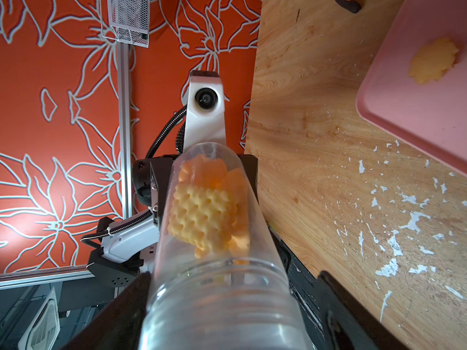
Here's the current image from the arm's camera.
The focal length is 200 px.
Input: If a hand at the photo's centre retreats from the pink tray @ 445,115, does it go left or right?
Output: left
Input: To measure how far the tan round cookie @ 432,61 is from the gripper, holding the tape's zero end at the gripper, which way would the tape run as seen from the camera, left or right?
Output: right
Input: In the camera's view, shifting the gripper which way, right or left, would widen the sideways gap to the tan round cookie?
Output: left
